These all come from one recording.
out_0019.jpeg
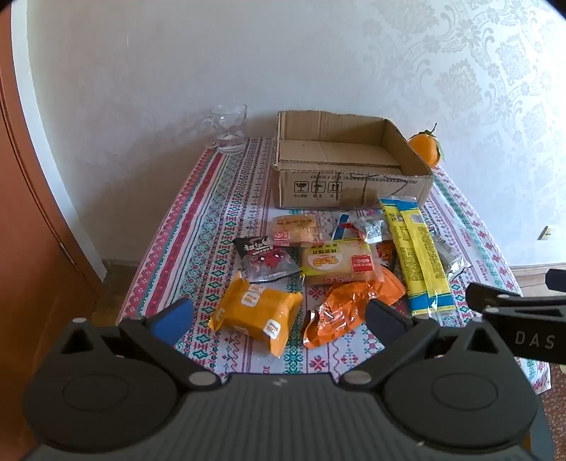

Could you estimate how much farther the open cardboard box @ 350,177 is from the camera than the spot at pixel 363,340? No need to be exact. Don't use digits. Eleven centimetres.
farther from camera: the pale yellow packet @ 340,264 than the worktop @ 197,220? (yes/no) No.
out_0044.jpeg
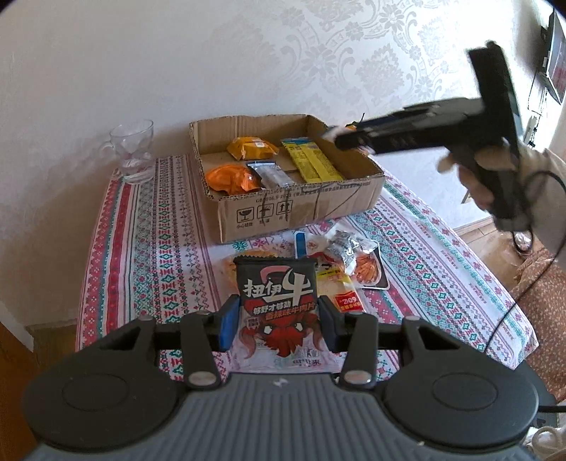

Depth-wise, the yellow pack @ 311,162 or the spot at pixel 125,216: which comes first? The spot at pixel 125,216.
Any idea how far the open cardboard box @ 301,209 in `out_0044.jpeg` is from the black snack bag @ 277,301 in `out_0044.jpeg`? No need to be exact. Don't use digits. Twenty-one centimetres.
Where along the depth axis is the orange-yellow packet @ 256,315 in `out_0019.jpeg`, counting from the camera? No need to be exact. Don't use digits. Twenty-four centimetres.
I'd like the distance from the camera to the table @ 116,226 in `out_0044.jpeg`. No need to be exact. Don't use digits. Thirty-two centimetres.
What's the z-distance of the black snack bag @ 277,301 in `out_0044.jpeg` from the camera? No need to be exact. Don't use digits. Thirteen centimetres.
